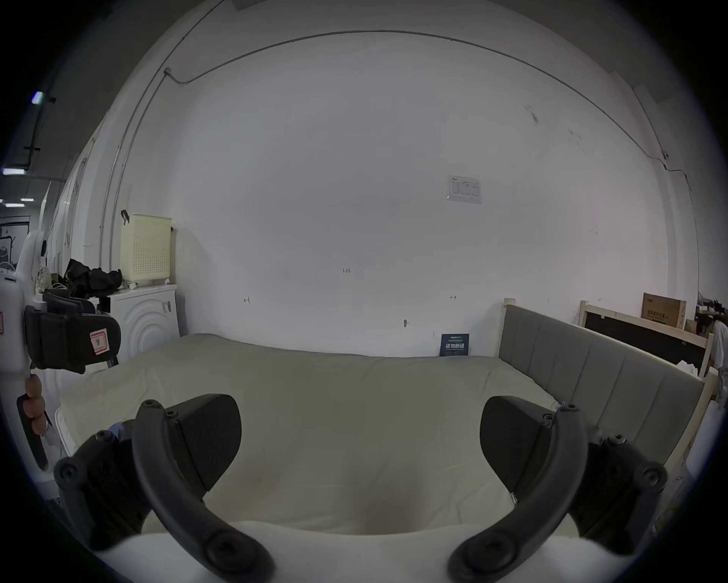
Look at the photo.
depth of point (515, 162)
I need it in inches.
I'd say 41.0 inches.
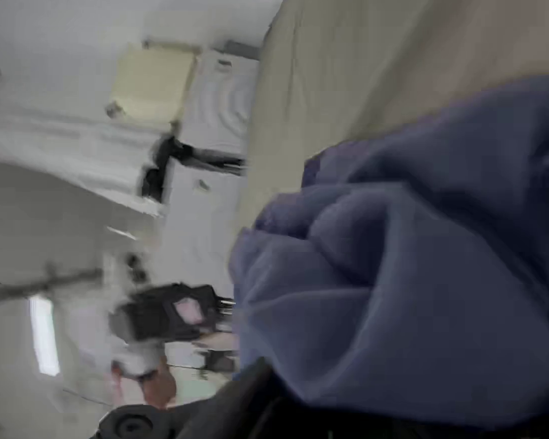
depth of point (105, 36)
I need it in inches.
I'd say 50.3 inches.
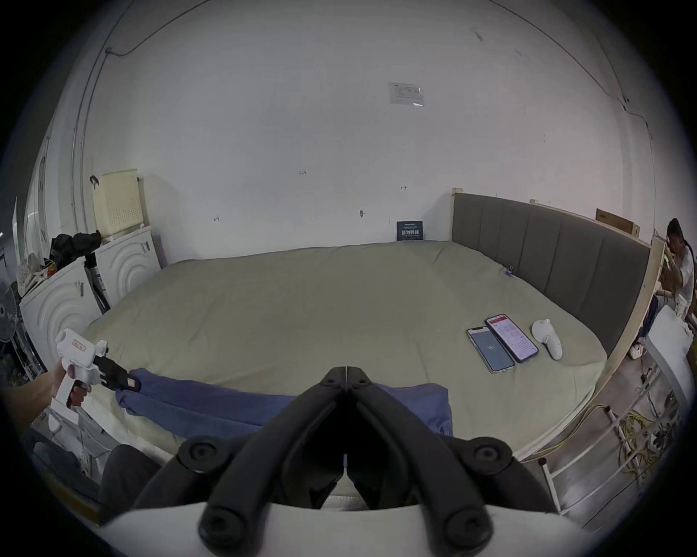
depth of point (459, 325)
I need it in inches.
I'd say 19.0 inches.
